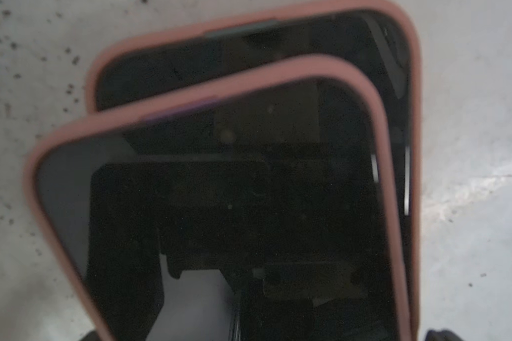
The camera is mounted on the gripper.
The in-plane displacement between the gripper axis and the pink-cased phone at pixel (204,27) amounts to 12 mm to the left and 77 mm up.
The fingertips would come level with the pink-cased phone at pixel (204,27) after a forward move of 15 mm.
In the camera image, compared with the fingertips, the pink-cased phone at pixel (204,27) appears higher.
